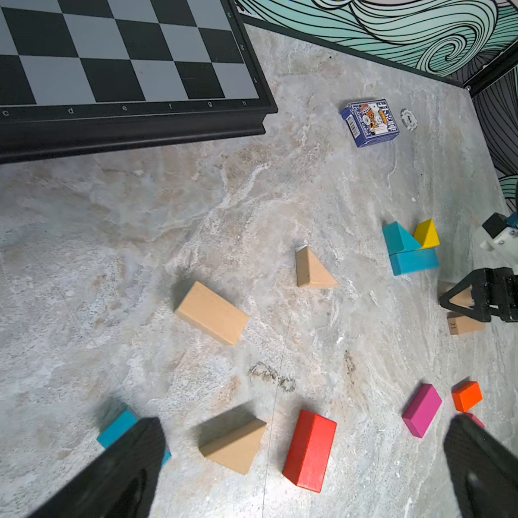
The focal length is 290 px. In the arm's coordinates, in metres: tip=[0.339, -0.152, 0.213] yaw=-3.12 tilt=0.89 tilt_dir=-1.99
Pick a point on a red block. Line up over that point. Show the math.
Red block: pixel (308, 456)
Going straight down, the gripper lands at: (199, 386)
Gap right in the picture ≈ 0.101 m
Gap up in the picture ≈ -0.060 m
Picture right, in the arm's axes = (cos(yaw), sin(yaw)) = (cos(-3.12), sin(-3.12)) = (-1.000, -0.022)
Picture up, in the arm's axes = (-sin(yaw), cos(yaw)) = (0.022, -1.000)
Move = gap right · picture right + gap up · picture up = 0.101 · (-1.000, -0.022) + (-0.060) · (0.022, -1.000) = (-0.102, 0.058) m
Target = tip + move = (0.339, -0.152) + (-0.102, 0.058) = (0.237, -0.094) m
Distance to move = √((-0.102)² + 0.058²) = 0.117 m
Lined up to begin with (within 0.02 m)? 0.117 ≥ 0.02, so no
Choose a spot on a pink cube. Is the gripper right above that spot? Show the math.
Pink cube: pixel (421, 412)
Going straight down, the gripper lands at: (199, 386)
Gap right in the picture ≈ 0.273 m
Gap up in the picture ≈ -0.039 m
Picture right, in the arm's axes = (cos(yaw), sin(yaw)) = (cos(-3.12), sin(-3.12)) = (-1.000, -0.022)
Picture up, in the arm's axes = (-sin(yaw), cos(yaw)) = (0.022, -1.000)
Move = gap right · picture right + gap up · picture up = 0.273 · (-1.000, -0.022) + (-0.039) · (0.022, -1.000) = (-0.274, 0.033) m
Target = tip + move = (0.339, -0.152) + (-0.274, 0.033) = (0.065, -0.119) m
Distance to move = √((-0.274)² + 0.033²) = 0.276 m
Lined up (within 0.02 m)? 0.276 ≥ 0.02, so no
